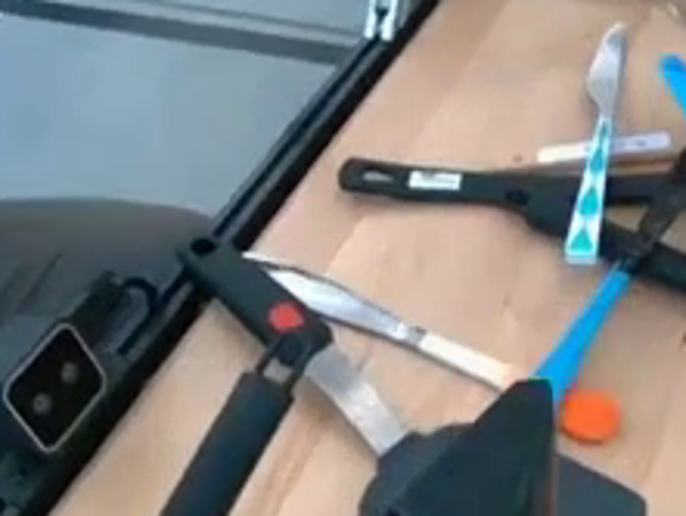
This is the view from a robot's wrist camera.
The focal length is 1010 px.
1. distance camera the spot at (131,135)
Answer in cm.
That's 209.1 centimetres.
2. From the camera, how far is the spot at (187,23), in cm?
That's 235.0 centimetres.
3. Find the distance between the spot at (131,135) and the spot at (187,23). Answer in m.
Just about 0.388 metres.
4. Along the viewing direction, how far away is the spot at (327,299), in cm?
Depth: 50.3 centimetres.
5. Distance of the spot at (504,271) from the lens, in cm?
That's 49.4 centimetres.
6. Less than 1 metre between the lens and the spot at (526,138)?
yes
